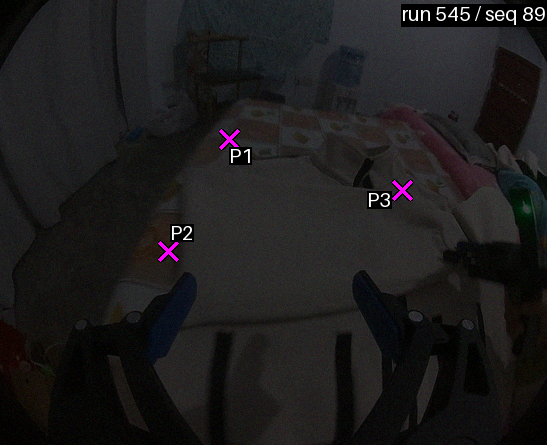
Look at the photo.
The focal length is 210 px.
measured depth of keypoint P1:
37.8 cm
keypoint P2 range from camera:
21.2 cm
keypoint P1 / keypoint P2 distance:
25.2 cm
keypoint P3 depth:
32.5 cm
